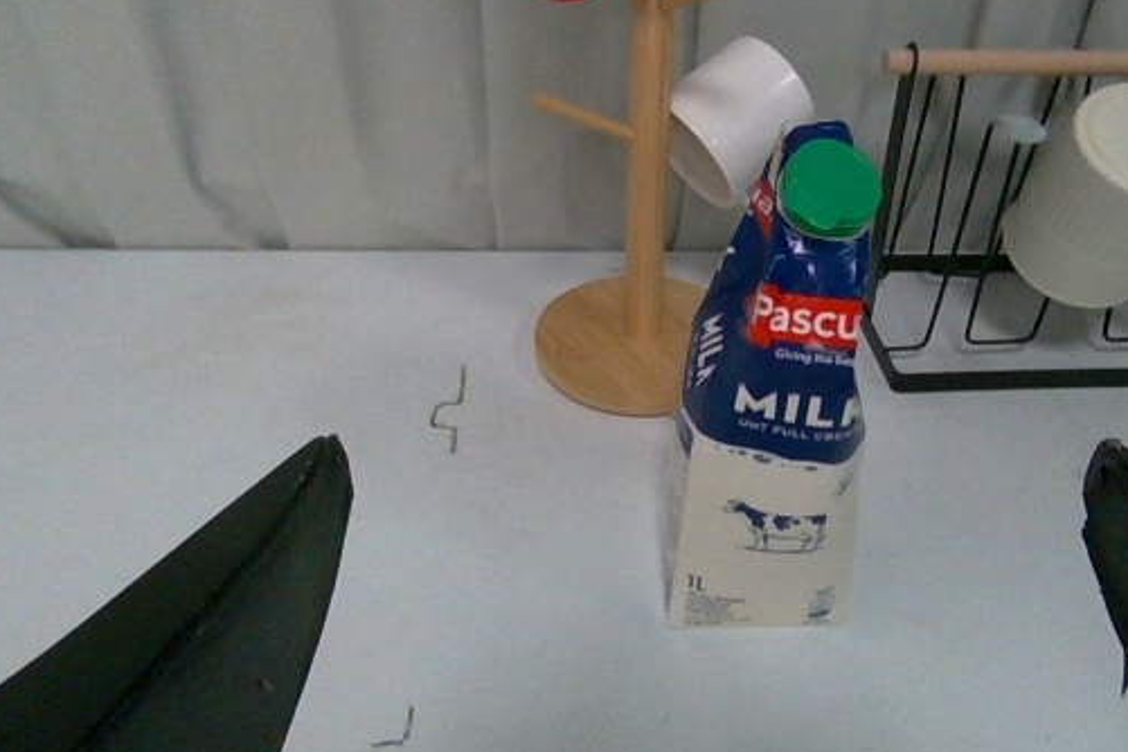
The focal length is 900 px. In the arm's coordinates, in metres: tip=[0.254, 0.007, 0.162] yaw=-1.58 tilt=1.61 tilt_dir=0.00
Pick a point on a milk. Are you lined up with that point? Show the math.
Milk: pixel (777, 379)
Where the gripper would land, going straight down: below the picture
Offset right in the picture: about 0.048 m
Offset up in the picture: about 0.167 m
Picture right, in the arm's axes = (cos(yaw), sin(yaw)) = (cos(-1.58), sin(-1.58)) = (-0.009, -1.000)
Picture up, in the arm's axes = (-sin(yaw), cos(yaw)) = (1.000, -0.009)
Move = offset right * picture right + offset up * picture up = 0.048 * (-0.009, -1.000) + 0.167 * (1.000, -0.009) = (0.167, -0.050) m
Target = tip + move = (0.254, 0.007) + (0.167, -0.050) = (0.421, -0.043) m
Length of the move = sqrt(0.167^2 + (-0.050)^2) = 0.174 m
Lined up (within 0.02 m)? 0.174 >= 0.02, so no
